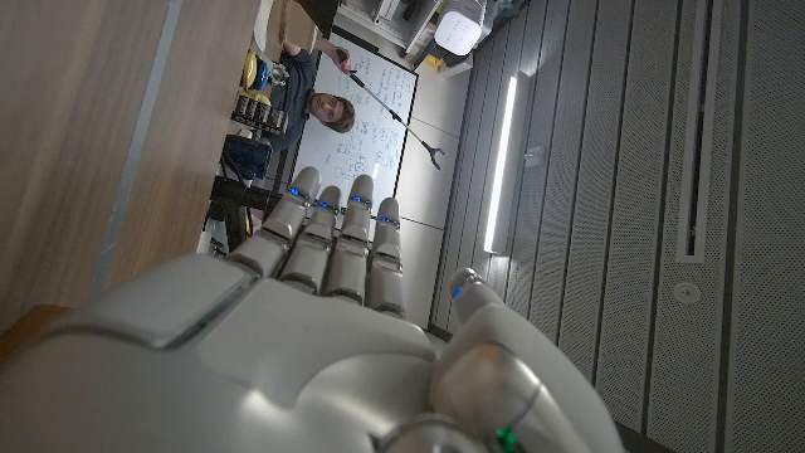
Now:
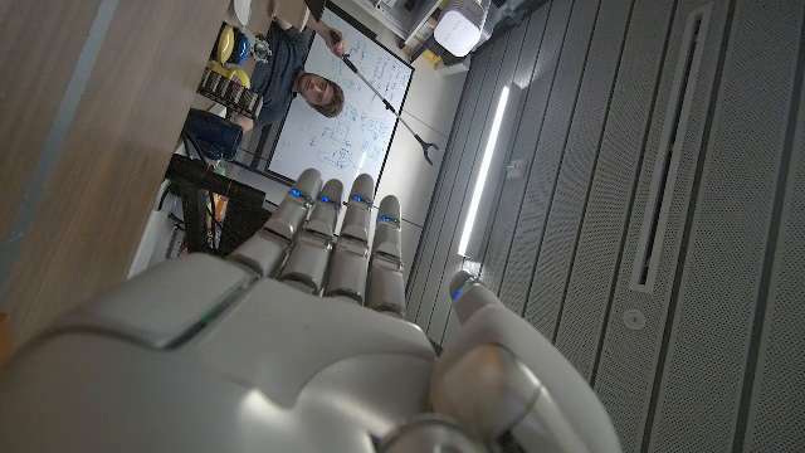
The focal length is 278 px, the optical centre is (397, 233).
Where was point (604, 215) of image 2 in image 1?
[636, 189]
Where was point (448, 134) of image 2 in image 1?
[458, 133]
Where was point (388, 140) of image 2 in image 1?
[400, 147]
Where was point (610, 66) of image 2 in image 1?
[621, 37]
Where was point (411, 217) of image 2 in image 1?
[430, 220]
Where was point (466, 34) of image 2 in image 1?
[466, 32]
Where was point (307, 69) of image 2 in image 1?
[317, 90]
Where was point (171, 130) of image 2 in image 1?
[213, 155]
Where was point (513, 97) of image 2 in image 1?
[522, 86]
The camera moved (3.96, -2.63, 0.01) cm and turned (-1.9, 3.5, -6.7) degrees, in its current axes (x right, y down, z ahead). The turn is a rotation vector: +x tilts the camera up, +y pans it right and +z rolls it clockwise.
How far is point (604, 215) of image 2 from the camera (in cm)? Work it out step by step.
Same point in image 1: (636, 189)
Lens distortion: small
Corrected for the turn = (636, 189) rotated by (1.9, -3.5, 6.7) degrees = (613, 208)
Disparity in x = 613 - 604 = 9 px, too small to triangulate
Depth by eye: about 130.3 cm
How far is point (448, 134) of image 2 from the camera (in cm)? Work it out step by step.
Same point in image 1: (458, 133)
Lens distortion: small
Corrected for the turn = (458, 133) rotated by (1.9, -3.5, 6.7) degrees = (453, 131)
Disparity in x = 453 - 448 = 5 px, too small to triangulate
Depth by eye: about 268.6 cm
